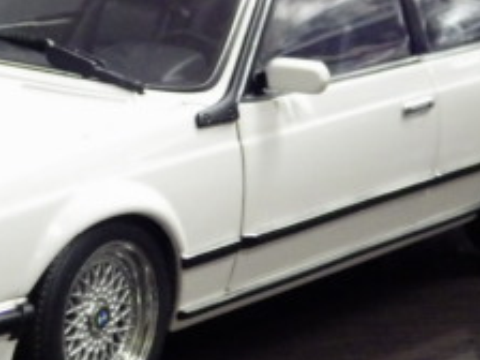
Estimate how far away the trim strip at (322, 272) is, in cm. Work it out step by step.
Opposite edges: (173, 323), (471, 221)
True span ≈ 5.7 cm
Apparent span = √((471 - 173)² + (323 - 221)²) = 315 px
Focal length ≈ 1980 px
Depth = focal length × true span / apparent span = 1980 × 5.7 / 315 = 35.8 cm
